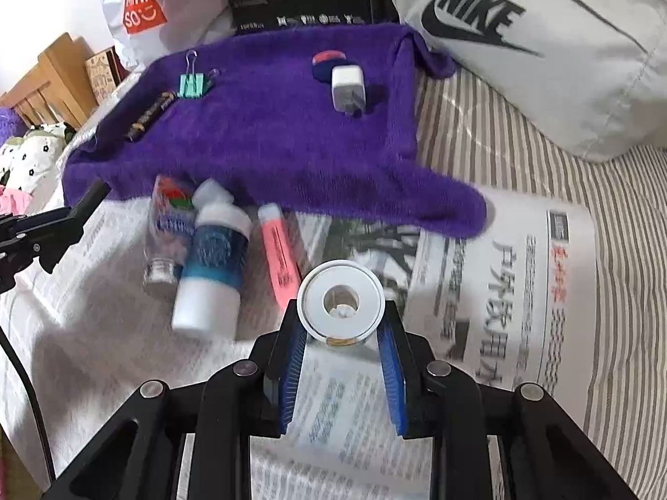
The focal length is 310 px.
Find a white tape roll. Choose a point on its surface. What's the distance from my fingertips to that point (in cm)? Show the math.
Where the fingertips would meet: pixel (344, 316), depth: about 12.9 cm
White tape roll: pixel (342, 300), depth: about 11.3 cm
Ahead = object depth - fingertip depth = 11.3 - 12.9 = -1.6 cm
Right of the fingertips: about -0.1 cm
Down from the fingertips: about -1.1 cm
Straight-line distance = sqrt(ahead^2 + right^2 + down^2) = sqrt((-1.6)^2 + (-0.1)^2 + (-1.1)^2) = 1.9 cm
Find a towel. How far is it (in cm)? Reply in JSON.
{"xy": [266, 132], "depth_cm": 24.5}
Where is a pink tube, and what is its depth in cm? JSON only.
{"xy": [283, 270], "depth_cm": 17.0}
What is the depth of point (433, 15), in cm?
24.5
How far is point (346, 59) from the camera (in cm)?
26.2
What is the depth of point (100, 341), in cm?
16.3
